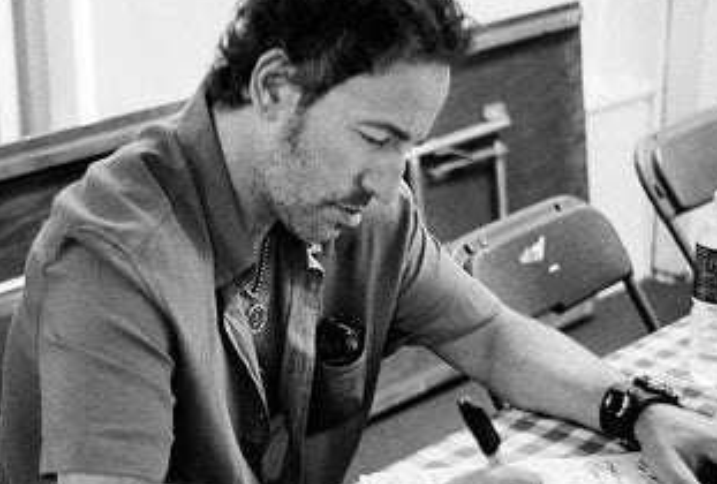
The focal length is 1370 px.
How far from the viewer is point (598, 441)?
5.96 ft

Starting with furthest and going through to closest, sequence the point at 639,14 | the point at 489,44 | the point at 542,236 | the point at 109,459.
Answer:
the point at 639,14 > the point at 489,44 > the point at 542,236 > the point at 109,459

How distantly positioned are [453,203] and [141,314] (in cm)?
253

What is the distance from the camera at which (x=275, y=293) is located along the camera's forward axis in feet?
6.20

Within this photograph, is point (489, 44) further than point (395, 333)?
Yes

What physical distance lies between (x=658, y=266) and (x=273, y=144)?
3.52 meters

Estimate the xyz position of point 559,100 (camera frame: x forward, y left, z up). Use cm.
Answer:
(429, -61, 43)

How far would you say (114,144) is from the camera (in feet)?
10.0

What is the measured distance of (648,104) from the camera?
16.1 feet

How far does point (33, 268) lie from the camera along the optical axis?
167 cm

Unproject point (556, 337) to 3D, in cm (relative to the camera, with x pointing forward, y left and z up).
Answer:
(201, -28, -14)

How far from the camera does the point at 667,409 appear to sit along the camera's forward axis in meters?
1.76

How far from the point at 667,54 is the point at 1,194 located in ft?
9.12

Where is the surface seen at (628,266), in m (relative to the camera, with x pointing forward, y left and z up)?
(2.67, -0.51, -0.05)

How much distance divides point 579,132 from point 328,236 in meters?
2.70

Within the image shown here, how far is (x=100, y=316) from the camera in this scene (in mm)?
1574

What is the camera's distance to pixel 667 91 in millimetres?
4937

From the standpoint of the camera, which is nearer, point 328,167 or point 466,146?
point 328,167

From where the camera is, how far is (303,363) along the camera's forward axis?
192cm

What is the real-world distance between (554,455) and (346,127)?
19.5 inches

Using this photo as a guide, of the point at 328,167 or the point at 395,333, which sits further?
the point at 395,333

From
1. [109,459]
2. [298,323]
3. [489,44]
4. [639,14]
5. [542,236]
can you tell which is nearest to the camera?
[109,459]

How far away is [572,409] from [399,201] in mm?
413
